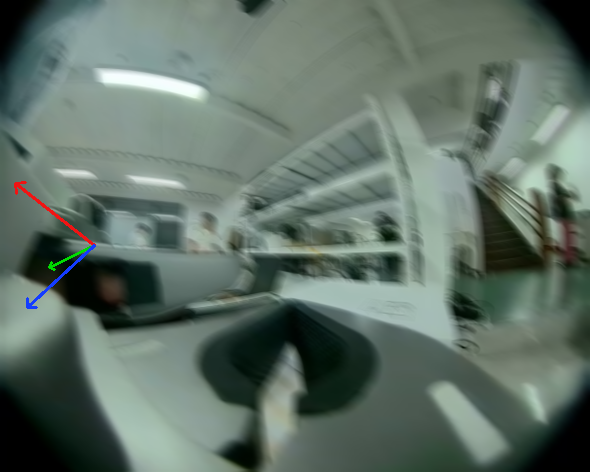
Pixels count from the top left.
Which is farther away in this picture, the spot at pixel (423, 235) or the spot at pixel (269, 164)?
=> the spot at pixel (269, 164)
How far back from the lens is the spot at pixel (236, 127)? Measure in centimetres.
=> 184 centimeters
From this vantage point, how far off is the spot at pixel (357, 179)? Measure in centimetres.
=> 79 centimeters
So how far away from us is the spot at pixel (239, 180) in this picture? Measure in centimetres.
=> 342 centimeters
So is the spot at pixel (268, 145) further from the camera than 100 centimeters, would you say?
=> yes
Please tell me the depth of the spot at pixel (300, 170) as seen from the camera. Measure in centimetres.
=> 145 centimeters
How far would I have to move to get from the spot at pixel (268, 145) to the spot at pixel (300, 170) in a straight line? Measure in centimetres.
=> 142 centimeters
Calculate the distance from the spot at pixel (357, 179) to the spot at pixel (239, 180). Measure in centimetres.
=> 335 centimeters
